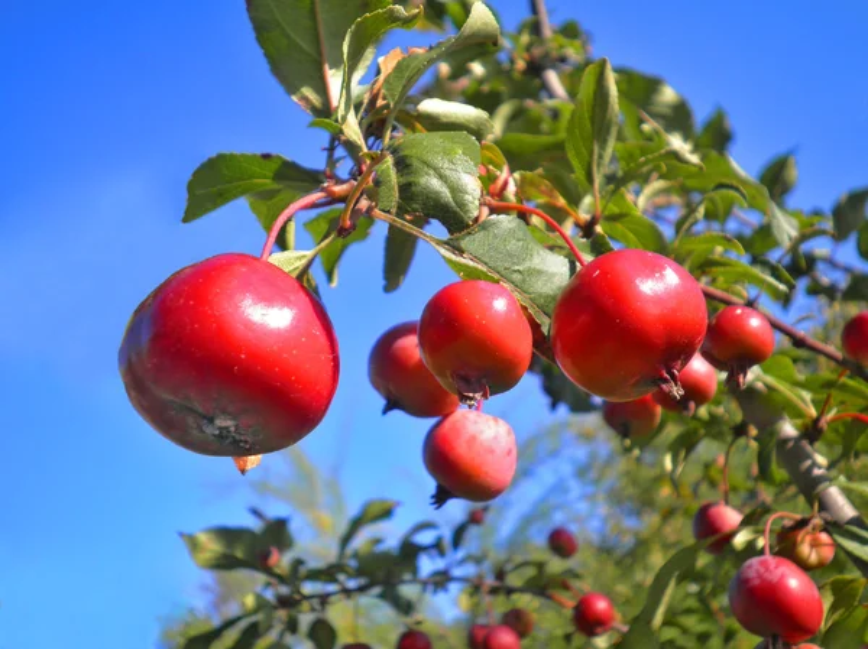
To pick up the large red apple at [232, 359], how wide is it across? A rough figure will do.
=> 36 mm wide.
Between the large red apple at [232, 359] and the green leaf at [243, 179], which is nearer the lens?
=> I'd say the large red apple.
